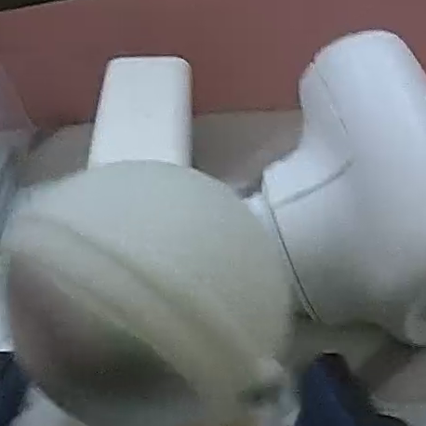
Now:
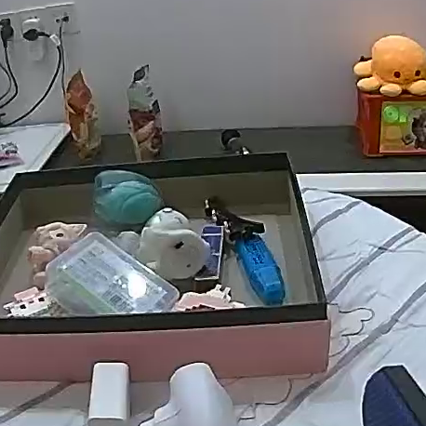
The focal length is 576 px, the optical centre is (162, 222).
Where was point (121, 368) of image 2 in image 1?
[174, 68]
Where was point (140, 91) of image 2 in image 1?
out of view
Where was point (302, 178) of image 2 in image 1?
out of view
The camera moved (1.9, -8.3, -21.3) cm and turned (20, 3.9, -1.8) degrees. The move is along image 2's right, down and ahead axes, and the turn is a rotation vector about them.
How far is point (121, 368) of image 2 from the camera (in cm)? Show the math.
Match in image 1: (174, 68)
Lens distortion: too large to triangulate
Depth by eye ~ 36.0 cm
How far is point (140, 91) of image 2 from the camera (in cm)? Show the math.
Match in image 1: out of view, so can't triangulate
Depth by eye ~ 134.1 cm
